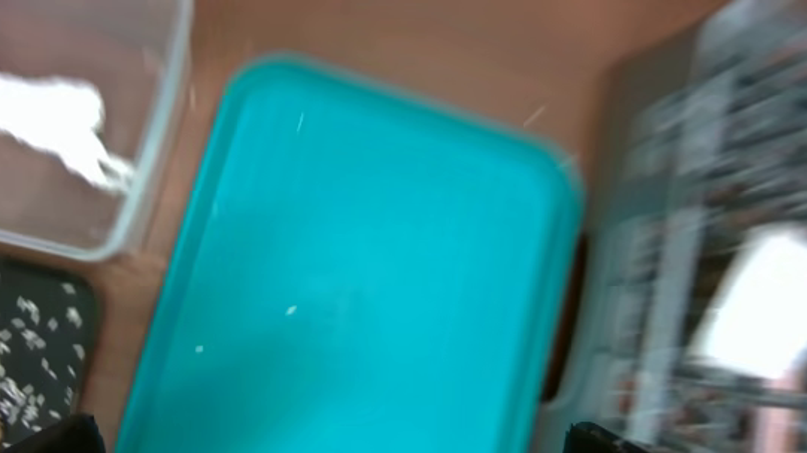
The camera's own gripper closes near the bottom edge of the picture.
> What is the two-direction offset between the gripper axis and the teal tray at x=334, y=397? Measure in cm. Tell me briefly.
Move the gripper 0.1 centimetres right and 18.5 centimetres down.
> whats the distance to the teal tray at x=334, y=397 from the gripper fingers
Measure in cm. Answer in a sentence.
The Euclidean distance from the gripper fingertips to the teal tray at x=334, y=397 is 29.3 centimetres.
